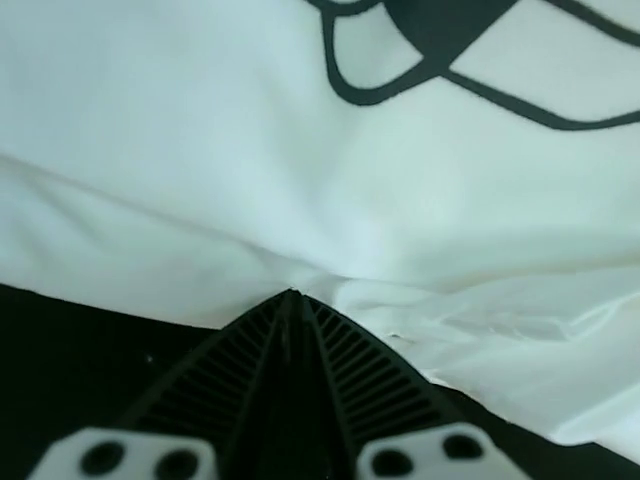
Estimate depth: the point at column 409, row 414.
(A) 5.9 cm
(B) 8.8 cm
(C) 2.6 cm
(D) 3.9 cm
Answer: (B)
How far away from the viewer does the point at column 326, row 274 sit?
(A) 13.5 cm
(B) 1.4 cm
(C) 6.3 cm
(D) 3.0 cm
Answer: (A)
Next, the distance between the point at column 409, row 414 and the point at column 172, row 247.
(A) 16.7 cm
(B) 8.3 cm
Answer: (B)
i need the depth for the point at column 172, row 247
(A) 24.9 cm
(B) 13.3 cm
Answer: (B)
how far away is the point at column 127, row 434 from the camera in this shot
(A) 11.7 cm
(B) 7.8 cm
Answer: (B)
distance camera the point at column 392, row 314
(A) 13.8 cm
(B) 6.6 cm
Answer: (A)
